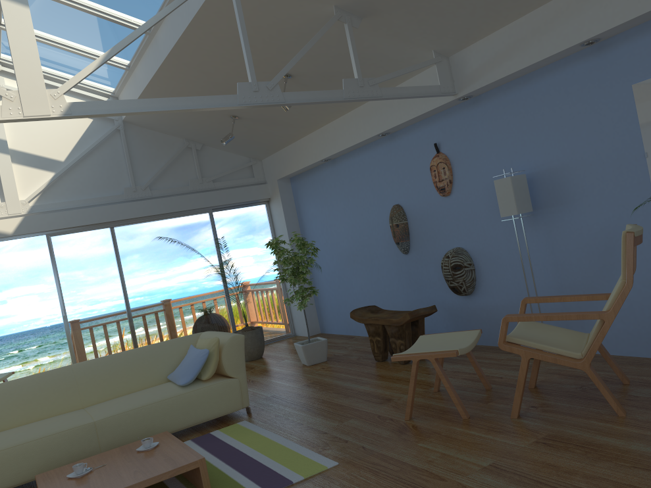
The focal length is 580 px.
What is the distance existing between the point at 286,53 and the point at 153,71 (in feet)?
5.31

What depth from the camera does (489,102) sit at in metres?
4.87

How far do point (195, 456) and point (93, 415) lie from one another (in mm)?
1349

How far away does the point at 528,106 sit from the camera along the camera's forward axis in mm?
4546

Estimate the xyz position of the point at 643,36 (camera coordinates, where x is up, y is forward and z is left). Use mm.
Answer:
(1321, 3708, -2023)

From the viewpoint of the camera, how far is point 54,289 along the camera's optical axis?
12.8 meters

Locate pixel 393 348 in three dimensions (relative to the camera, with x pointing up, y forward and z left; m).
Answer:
(-0.96, 5.37, -0.63)

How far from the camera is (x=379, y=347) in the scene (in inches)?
219

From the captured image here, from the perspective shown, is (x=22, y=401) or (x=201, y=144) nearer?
(x=22, y=401)

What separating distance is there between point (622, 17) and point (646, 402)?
232 centimetres

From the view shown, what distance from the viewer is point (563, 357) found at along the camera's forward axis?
10.8 ft

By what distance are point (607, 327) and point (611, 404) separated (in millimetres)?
419

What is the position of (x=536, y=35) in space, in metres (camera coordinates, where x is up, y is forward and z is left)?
(1.48, 4.14, -1.50)

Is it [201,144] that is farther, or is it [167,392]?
[201,144]

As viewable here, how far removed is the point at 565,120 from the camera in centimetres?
429

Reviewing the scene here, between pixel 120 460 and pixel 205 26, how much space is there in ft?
11.3

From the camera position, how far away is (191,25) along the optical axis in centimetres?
492

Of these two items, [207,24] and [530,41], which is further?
[207,24]

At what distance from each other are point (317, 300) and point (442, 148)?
10.9 ft

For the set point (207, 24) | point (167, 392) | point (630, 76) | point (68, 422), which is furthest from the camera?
point (207, 24)

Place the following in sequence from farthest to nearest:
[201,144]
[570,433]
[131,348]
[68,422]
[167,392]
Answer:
[201,144], [131,348], [167,392], [68,422], [570,433]

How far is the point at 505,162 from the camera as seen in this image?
4.83m

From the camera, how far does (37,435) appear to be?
3910 millimetres
